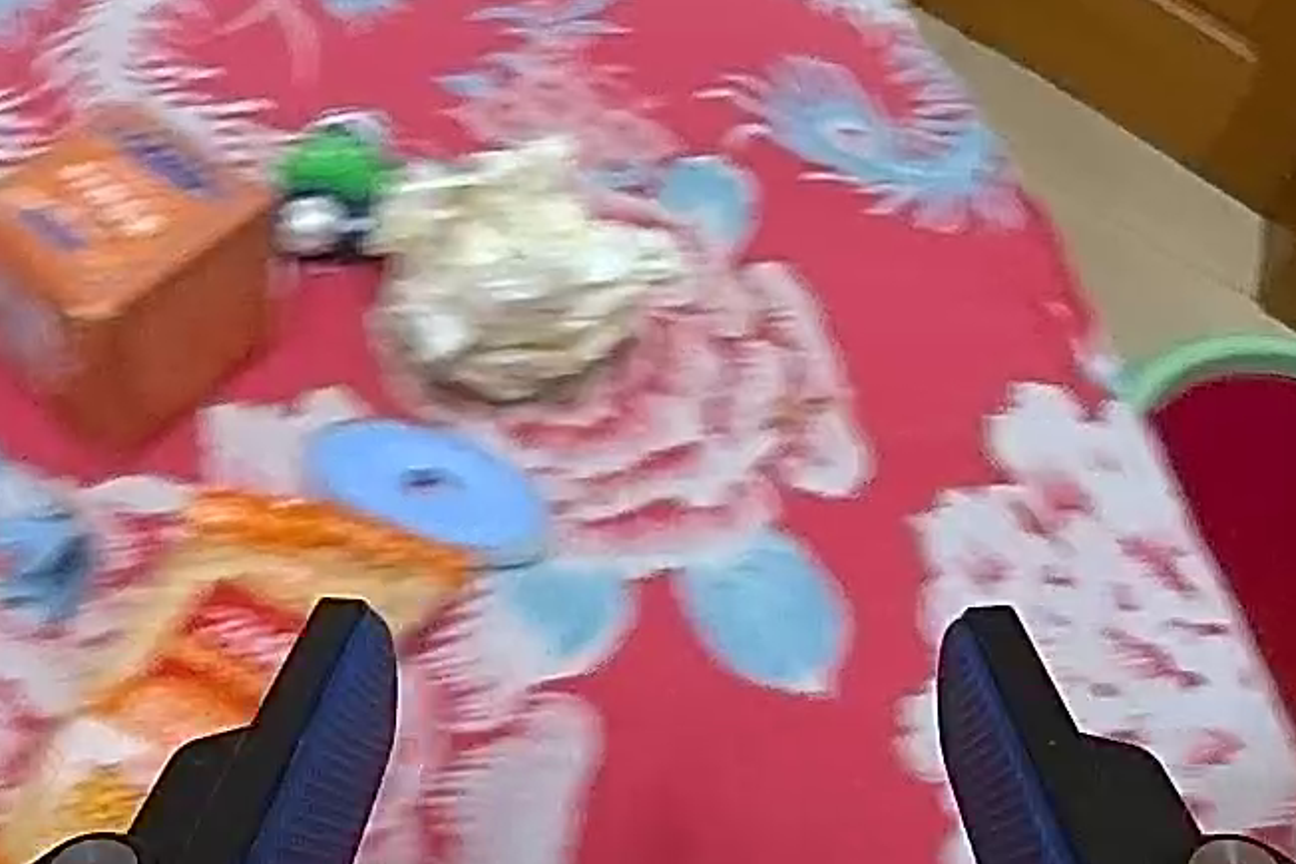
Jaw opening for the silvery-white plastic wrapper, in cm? 5.6cm
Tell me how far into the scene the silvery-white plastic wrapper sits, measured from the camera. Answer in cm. 23.3cm
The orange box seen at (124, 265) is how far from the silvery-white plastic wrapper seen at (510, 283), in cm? 7.3cm
